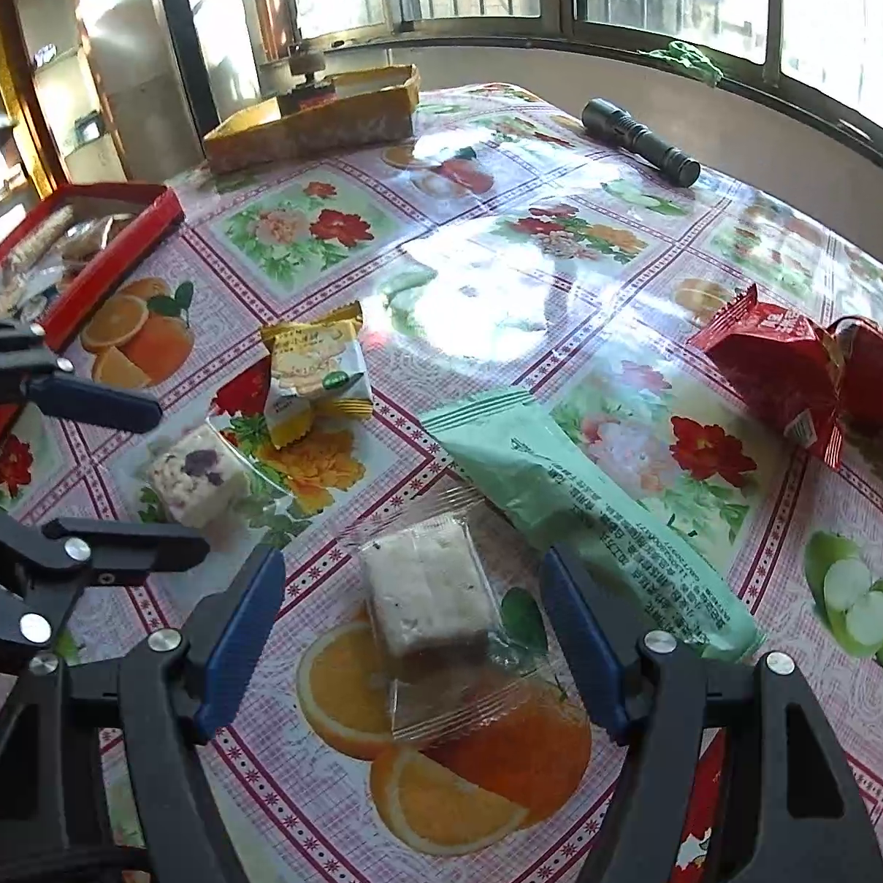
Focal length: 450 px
Pushing the white rice cake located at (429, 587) to the yellow snack pack moves it, in depth from the camera, farther
Moving the yellow snack pack over to the red wrapper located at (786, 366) requires a horizontal shift in the frame to the right.
The yellow snack pack, as compared with the green packet, is found further to the left in the image.
Taking the white rice cake as reference, the red wrapper appears on the right side in the photo.
The answer for where the white rice cake is vertically in the image relative to the yellow snack pack is down.
The answer for where the white rice cake is vertically in the image relative to the green packet is down.
Vertical direction of the red wrapper from the white rice cake in the frame: up
